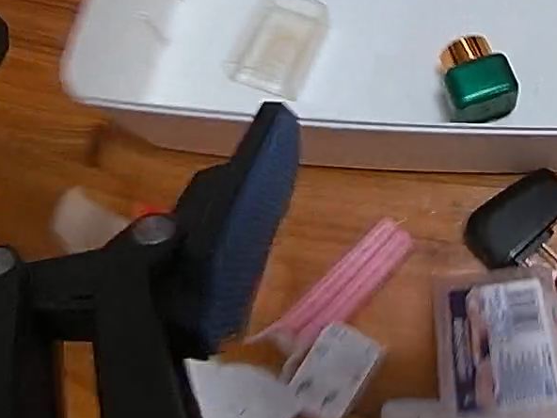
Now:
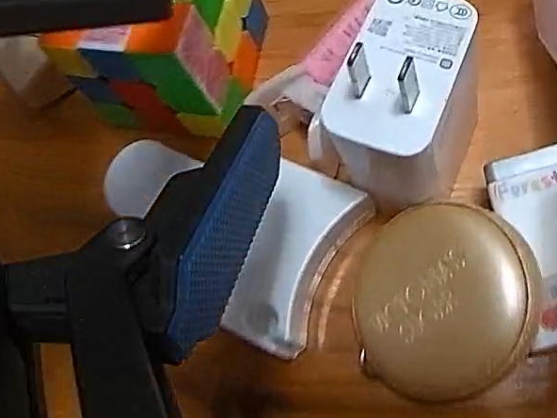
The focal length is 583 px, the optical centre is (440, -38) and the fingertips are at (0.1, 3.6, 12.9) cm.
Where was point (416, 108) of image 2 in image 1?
[334, 401]
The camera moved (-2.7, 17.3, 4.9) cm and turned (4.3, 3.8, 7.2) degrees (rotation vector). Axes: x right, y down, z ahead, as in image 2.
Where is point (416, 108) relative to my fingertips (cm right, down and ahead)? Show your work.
Match in image 1: (334, 401)
Lens distortion: too large to triangulate
Depth ≈ 12.8 cm
Right of the camera = (x - centre x) · depth / focal length = (416 - 440) · 12.8 / 583 = -0.5 cm
Down from the camera = (y - centre y) · depth / focal length = (108 - (-38)) · 12.8 / 583 = 3.2 cm
Offset = (right, down, depth) - fingertips = (-0.5, 3.2, 12.8) - (0.1, 3.6, 12.9) = (-0.6, -0.4, -0.1) cm
Is that point where the fingertips would close? yes
